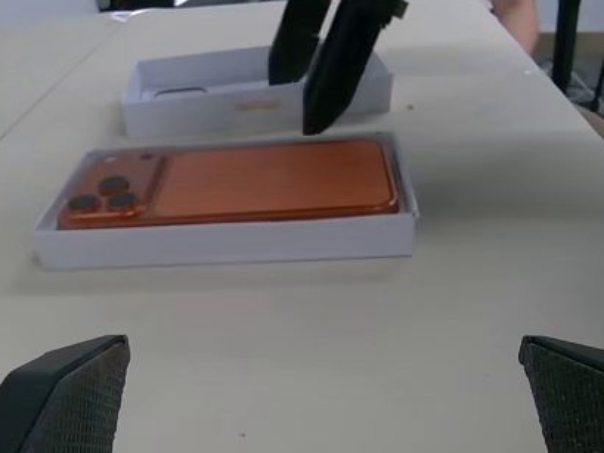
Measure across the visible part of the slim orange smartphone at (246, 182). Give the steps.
Real size ≈ 15.5 cm
Edges: (71, 191), (394, 176)
Size in pixels = √((394 − 71)² + (191 − 176)²) = 323 px
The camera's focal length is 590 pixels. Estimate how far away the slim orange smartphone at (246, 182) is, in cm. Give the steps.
Distance from the camera = focal length × real size / size in pixels = 590 × 15.5 / 323 = 28.3 cm
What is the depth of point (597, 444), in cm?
8.0
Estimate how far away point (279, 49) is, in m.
0.345
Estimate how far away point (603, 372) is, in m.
0.078
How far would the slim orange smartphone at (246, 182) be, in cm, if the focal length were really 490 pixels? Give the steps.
Distance from the camera = focal length × real size / size in pixels = 490 × 15.5 / 323 = 23.5 cm
